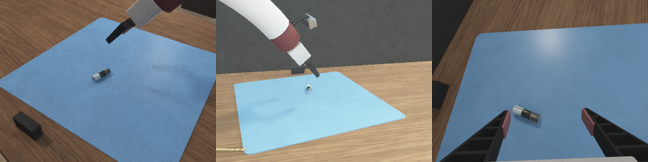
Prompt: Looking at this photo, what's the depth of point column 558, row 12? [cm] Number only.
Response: 30.8

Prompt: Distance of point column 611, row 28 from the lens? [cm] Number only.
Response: 26.2

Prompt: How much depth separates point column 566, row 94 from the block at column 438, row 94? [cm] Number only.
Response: 3.7

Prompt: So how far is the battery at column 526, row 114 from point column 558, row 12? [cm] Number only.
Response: 24.9

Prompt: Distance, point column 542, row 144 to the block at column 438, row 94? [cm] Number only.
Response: 23.8

